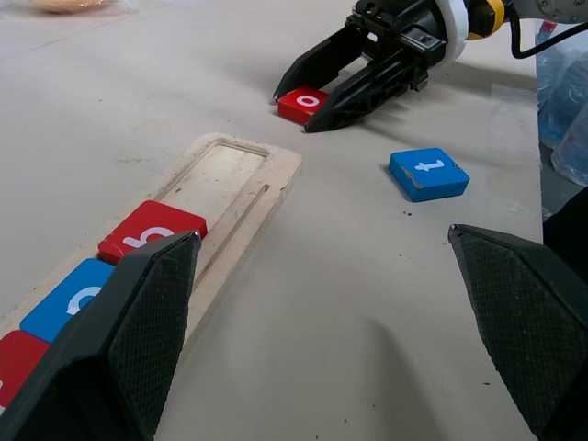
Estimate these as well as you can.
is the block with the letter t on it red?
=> no, the block with the t is blue.
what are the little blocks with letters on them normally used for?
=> learning letters or spelling words
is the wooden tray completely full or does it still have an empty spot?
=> it still has an empty spot at its far end.
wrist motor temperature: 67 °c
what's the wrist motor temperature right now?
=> 67 °c
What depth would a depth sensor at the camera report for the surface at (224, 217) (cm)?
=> Depth: 15.4 cm.
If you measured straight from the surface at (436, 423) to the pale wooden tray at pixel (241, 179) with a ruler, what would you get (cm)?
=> Roughly 12.9 cm in a straight line.
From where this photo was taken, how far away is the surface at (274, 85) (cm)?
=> About 26.0 cm.
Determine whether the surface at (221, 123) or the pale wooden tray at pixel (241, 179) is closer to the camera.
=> Should be the pale wooden tray at pixel (241, 179).
